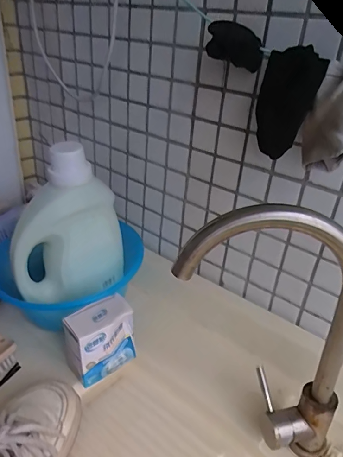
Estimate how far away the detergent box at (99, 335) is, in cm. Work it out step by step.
Edge pixels: (66, 358), (133, 322)
Real size ≈ 11.1 cm
Apparent size = √((133 − 66)² + (358 − 322)²) = 76 px
Focal length ≈ 360 px
Depth = focal length × real size / apparent size = 360 × 11.1 / 76 = 52.6 cm
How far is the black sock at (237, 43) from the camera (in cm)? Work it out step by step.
Edge pixels: (208, 31), (262, 52)
Real size ≈ 7.4 cm
Apparent size = √((262 − 208)² + (52 − 31)²) = 58 px
Depth = focal length × real size / apparent size = 360 × 7.4 / 58 = 45.9 cm
